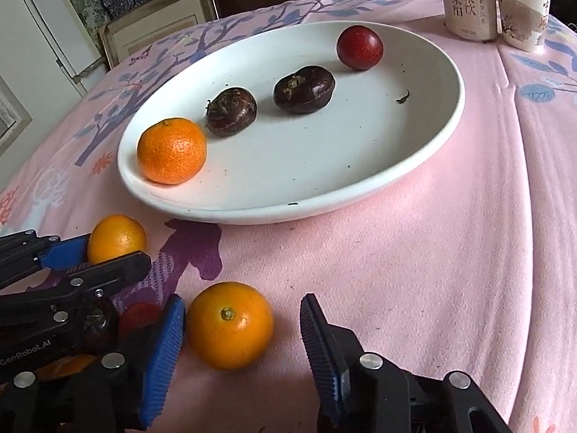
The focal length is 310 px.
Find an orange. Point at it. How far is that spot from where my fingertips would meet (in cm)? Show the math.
Where the fingertips would meet: at (246, 309), depth ≈ 12.9 cm
Orange: at (229, 320), depth ≈ 10.8 cm
Forward = object depth − fingertip depth = 10.8 − 12.9 = -2.1 cm
Right of the fingertips ≈ -0.6 cm
Down from the fingertips ≈ -0.2 cm
Total distance = √(forward² + right² + down²) = √((-2.1)² + (-0.6)² + (-0.2)²) = 2.2 cm
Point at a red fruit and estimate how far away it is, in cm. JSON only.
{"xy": [360, 49], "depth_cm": 20.6}
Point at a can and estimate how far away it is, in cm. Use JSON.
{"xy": [469, 13], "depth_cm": 19.6}
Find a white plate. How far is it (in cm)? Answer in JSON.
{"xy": [287, 168], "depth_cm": 18.3}
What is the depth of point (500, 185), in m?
0.125
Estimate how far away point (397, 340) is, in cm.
10.9
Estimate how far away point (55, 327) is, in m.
0.106
